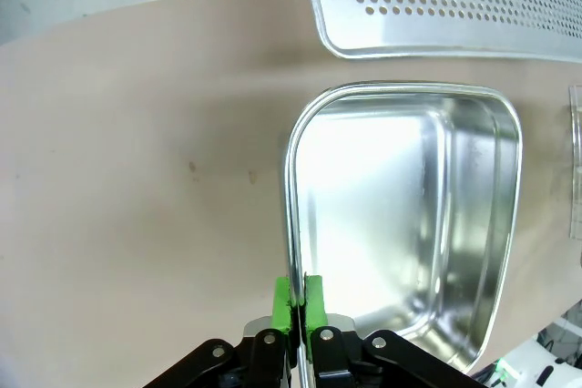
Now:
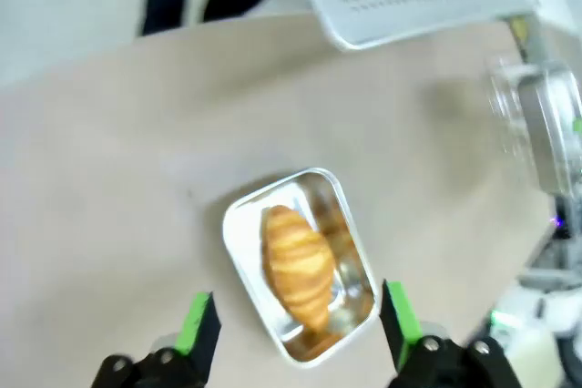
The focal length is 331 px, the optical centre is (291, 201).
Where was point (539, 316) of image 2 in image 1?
[541, 384]
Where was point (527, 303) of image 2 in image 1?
[535, 365]
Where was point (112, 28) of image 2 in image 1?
out of view
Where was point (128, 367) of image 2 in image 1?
on the gripper
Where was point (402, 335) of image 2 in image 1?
on the gripper
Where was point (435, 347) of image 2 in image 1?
on the gripper
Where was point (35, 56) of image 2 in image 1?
out of view
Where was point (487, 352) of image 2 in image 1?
on the gripper
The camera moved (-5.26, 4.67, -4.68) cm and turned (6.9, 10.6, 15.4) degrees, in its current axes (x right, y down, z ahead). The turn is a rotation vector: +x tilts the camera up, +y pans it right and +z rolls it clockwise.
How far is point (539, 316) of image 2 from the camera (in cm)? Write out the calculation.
In image 1: (541, 384)
Lens distortion: too large to triangulate
Depth ≈ 68.9 cm
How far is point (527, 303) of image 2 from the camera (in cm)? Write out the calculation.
In image 1: (535, 365)
Lens distortion: too large to triangulate
Depth ≈ 74.3 cm
